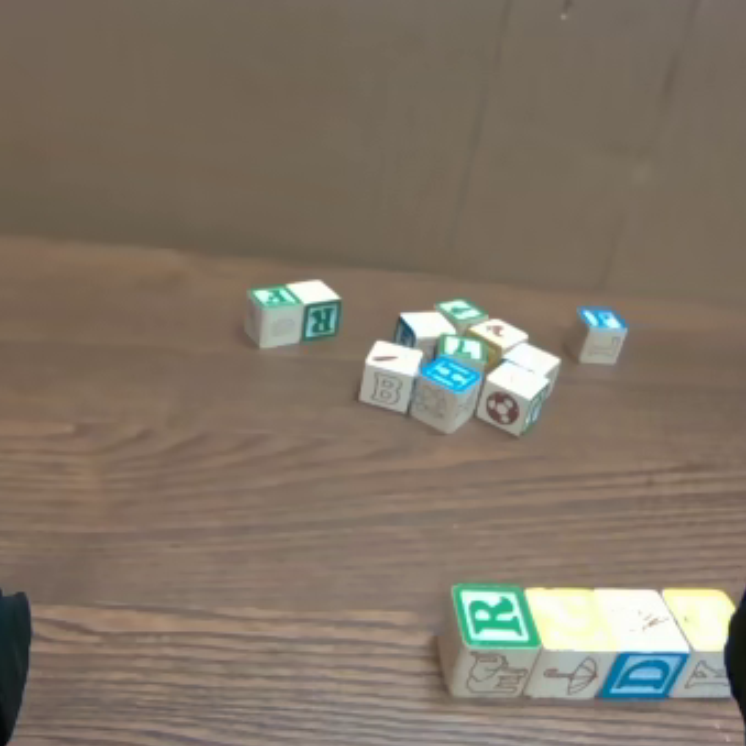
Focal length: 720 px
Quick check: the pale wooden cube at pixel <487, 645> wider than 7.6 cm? No.
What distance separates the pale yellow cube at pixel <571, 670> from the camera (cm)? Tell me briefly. 27 cm.
